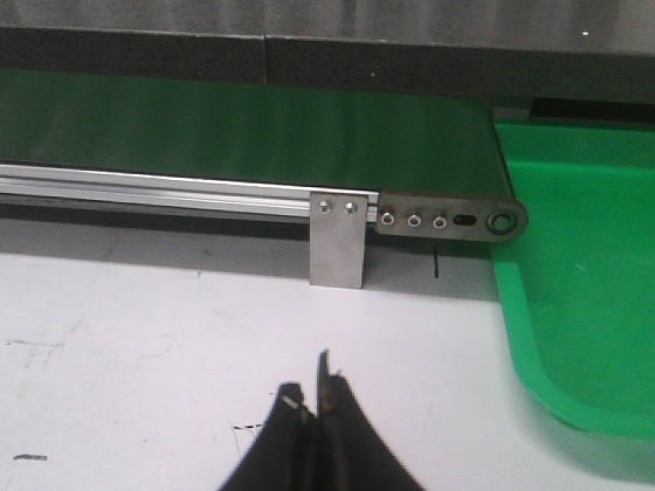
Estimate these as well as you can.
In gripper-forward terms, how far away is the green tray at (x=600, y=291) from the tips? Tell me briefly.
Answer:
9.3 in more.
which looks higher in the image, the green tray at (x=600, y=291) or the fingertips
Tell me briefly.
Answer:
The green tray at (x=600, y=291) is higher in the image.
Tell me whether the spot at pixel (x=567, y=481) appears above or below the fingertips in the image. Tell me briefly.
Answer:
In the image, the spot at pixel (x=567, y=481) is below the fingertips.
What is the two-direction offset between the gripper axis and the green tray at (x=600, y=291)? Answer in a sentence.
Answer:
It's 7.1 in to the right and 2.8 in down.
